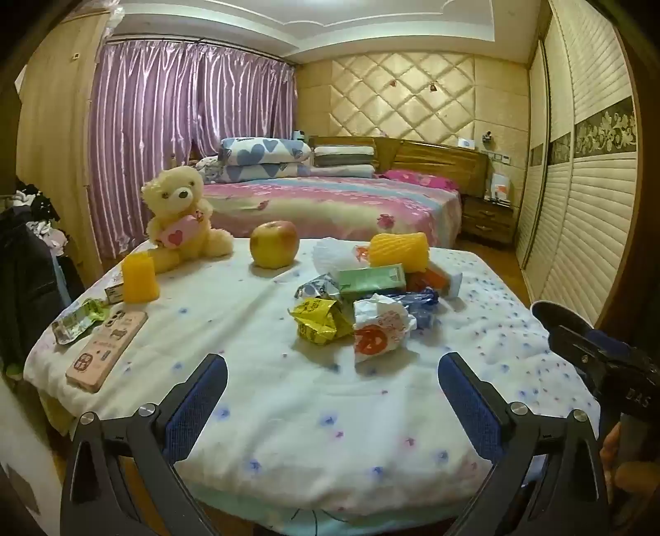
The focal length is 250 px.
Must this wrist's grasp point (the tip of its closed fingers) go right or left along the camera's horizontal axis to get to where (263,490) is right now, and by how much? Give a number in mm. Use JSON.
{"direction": "left", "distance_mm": 56}

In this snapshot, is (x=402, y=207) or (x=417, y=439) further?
(x=402, y=207)

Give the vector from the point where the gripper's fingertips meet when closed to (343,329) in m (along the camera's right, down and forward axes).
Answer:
(0.011, 0.022, 0.183)

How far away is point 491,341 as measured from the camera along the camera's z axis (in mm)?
314

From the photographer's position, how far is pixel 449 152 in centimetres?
226.8

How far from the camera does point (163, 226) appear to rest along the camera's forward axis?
0.468m

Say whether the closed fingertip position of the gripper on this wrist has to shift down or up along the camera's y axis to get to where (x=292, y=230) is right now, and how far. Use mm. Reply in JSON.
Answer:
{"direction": "up", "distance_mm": 139}

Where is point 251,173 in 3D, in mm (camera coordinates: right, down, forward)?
(-636, -847, 1773)

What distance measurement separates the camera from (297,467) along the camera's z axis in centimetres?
17.1

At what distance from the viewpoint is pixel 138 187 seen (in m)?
1.764

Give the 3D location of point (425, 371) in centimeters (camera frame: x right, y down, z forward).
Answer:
(10.6, 10.3, 27.5)

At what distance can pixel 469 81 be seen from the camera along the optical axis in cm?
187.1

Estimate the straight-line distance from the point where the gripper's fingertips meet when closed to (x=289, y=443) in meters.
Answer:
0.127

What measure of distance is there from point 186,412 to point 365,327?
217 mm

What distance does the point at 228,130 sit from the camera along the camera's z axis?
2444 mm

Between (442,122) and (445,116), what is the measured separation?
3.75 inches

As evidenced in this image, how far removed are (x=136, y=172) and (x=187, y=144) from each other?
0.646 meters

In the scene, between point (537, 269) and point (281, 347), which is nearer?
point (281, 347)

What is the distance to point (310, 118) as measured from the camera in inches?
122.27

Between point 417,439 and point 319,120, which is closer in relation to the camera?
point 417,439

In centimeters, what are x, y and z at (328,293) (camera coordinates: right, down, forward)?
(-0.9, 1.3, 35.1)

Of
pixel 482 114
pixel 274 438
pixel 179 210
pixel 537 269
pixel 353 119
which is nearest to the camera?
pixel 274 438

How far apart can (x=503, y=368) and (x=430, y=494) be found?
0.196 m

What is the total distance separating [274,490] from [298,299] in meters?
0.255

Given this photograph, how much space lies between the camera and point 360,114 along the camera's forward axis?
2740 mm

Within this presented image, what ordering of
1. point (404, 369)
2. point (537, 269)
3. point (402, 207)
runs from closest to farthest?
point (404, 369), point (402, 207), point (537, 269)

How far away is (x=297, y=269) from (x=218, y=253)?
20.8 cm
